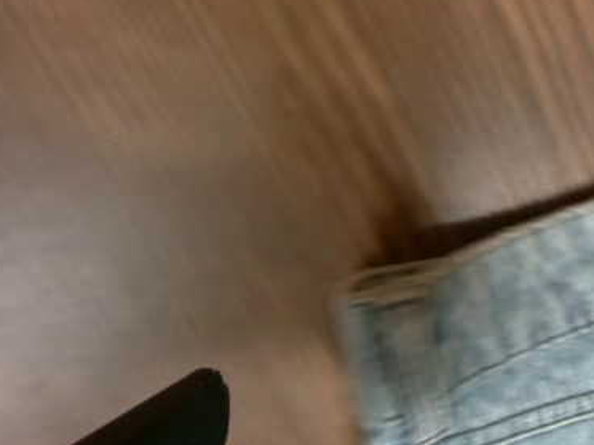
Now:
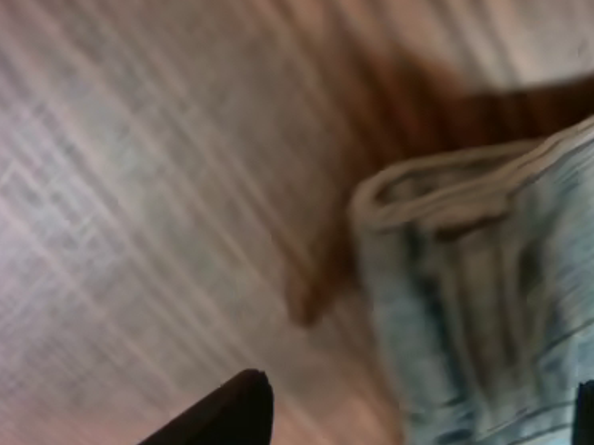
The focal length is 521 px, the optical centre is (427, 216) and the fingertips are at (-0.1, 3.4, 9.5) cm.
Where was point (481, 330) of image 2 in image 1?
[411, 368]
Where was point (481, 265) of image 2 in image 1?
[411, 326]
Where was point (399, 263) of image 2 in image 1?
[362, 326]
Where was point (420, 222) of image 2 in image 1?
[374, 301]
